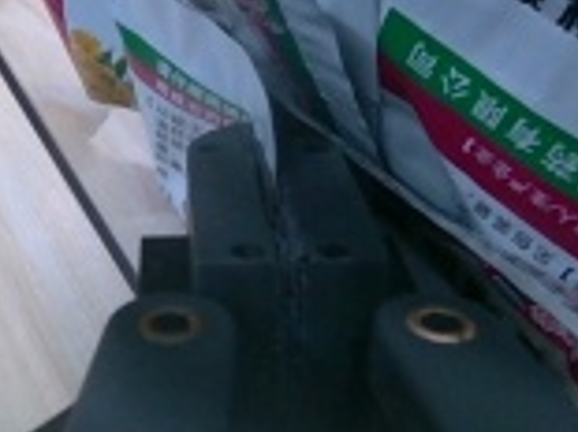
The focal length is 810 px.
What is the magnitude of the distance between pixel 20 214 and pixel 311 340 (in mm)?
150

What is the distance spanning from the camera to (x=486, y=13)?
9.2 cm

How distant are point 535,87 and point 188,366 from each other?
51mm

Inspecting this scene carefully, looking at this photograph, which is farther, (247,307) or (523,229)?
(523,229)

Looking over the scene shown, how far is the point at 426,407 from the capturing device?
2.54 inches

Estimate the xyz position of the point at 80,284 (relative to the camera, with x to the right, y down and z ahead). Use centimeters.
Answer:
(-5.2, 1.7, 19.8)

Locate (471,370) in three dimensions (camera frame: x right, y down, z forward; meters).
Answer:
(0.014, 0.012, 0.068)

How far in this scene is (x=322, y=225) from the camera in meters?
0.085

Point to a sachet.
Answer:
(192, 50)

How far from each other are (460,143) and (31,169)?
150 millimetres

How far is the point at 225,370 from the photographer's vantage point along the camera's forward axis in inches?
2.62

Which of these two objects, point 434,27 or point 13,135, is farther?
point 13,135

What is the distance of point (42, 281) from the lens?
7.85 inches

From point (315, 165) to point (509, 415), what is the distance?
0.040m

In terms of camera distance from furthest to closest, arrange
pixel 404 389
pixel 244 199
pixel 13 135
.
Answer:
pixel 13 135, pixel 244 199, pixel 404 389

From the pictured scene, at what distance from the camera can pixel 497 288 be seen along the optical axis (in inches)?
3.88

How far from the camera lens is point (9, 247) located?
20.6 centimetres

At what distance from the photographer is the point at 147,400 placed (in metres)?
0.062
